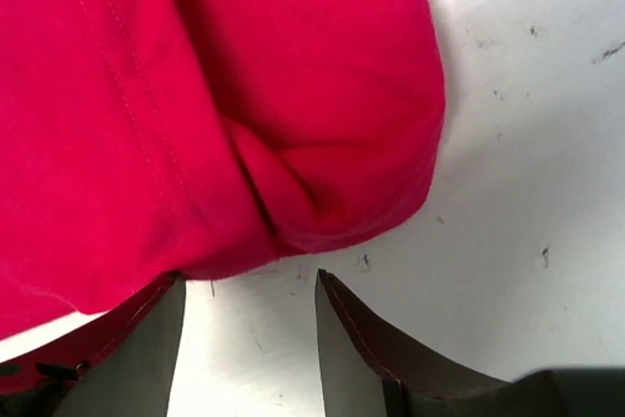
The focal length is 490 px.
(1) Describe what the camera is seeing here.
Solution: A bunched-up piece of red fabric lies on a scuffed white surface, with two gripper fingers reaching in from the bottom edge.
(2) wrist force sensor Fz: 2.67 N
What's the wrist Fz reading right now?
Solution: The wrist Fz reading is 2.67 N.
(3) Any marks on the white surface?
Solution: Yes, it has small dark scuffs and scratches scattered across it.
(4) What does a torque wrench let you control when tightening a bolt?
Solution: The tightening torque applied
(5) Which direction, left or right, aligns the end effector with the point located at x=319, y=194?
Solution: right
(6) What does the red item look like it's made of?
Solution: Woven cloth
